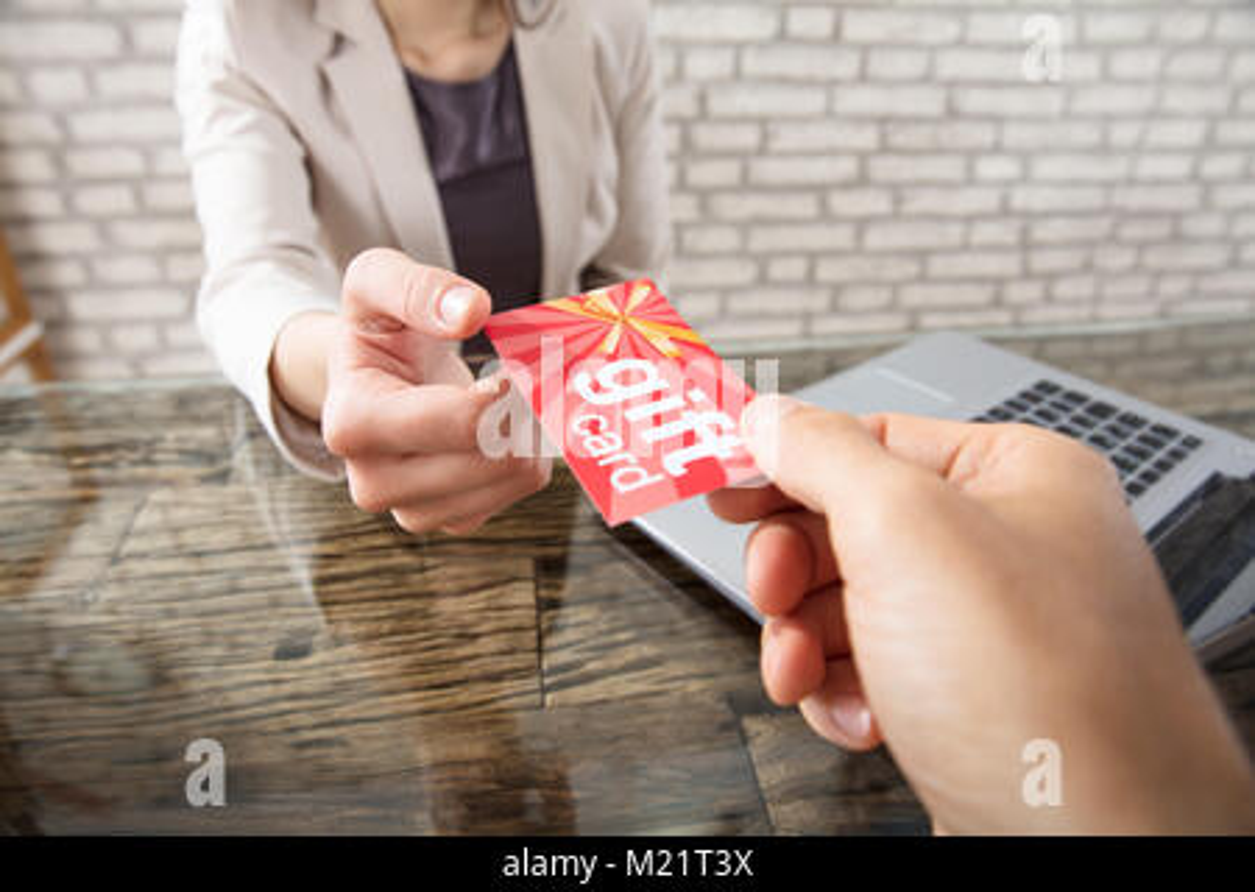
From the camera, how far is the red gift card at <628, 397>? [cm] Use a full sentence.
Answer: Looking through the camera, the red gift card at <628, 397> is about 26.3 centimetres away.
